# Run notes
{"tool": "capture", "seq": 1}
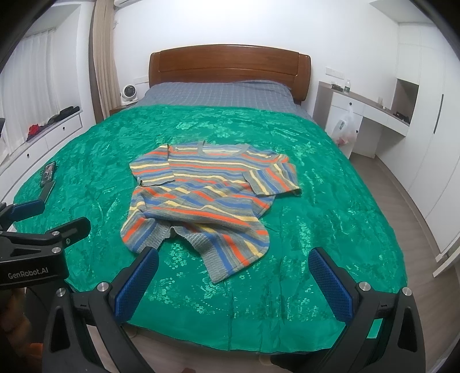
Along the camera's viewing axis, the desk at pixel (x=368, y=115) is 1.208m out.
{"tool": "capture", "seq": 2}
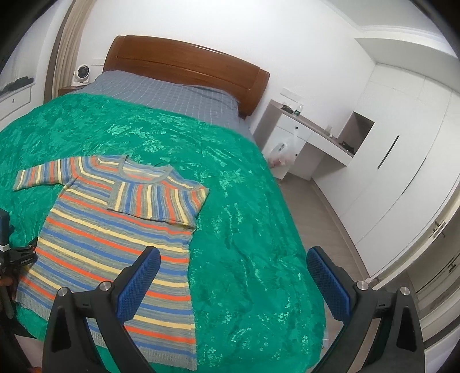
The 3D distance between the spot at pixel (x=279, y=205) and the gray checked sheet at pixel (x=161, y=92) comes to 1.222m.
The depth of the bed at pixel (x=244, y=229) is 0.473m.
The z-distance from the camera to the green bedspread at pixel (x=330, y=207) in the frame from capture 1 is 0.378m.
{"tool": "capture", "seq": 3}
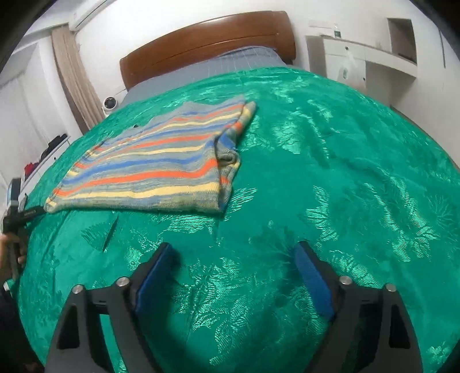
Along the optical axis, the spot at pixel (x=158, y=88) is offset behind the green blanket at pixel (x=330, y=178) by 0.932m.
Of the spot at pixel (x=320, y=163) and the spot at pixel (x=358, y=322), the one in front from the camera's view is the spot at pixel (x=358, y=322).
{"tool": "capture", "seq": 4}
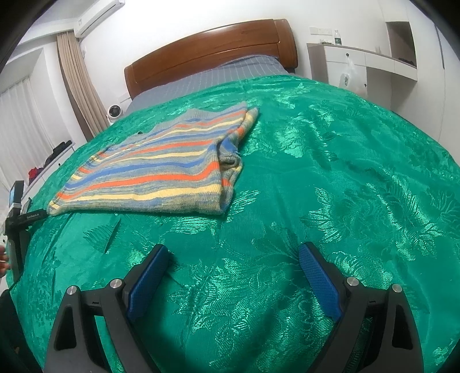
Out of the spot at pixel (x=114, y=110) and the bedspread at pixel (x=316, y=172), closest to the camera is the bedspread at pixel (x=316, y=172).
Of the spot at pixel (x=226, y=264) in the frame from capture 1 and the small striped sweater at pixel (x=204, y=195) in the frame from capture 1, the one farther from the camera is the small striped sweater at pixel (x=204, y=195) in the frame from capture 1.
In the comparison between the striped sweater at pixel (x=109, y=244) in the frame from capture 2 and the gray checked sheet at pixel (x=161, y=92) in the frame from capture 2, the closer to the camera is the striped sweater.
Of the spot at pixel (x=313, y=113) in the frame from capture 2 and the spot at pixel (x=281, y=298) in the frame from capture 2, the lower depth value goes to the spot at pixel (x=281, y=298) in the frame from capture 2.
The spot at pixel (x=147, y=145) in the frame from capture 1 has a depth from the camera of 0.573m.
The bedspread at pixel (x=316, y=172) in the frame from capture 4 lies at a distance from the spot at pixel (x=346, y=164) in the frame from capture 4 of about 0.032m.
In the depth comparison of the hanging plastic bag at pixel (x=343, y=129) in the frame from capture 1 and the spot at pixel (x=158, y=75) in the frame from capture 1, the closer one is the hanging plastic bag at pixel (x=343, y=129) in the frame from capture 1.
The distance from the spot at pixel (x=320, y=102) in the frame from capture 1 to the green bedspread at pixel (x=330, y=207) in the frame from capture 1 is 1.616m.
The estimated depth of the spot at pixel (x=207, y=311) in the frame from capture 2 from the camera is 0.275m.
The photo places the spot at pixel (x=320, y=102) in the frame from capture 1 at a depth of 1.472m.
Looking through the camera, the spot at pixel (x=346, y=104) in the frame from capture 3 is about 0.216m away.
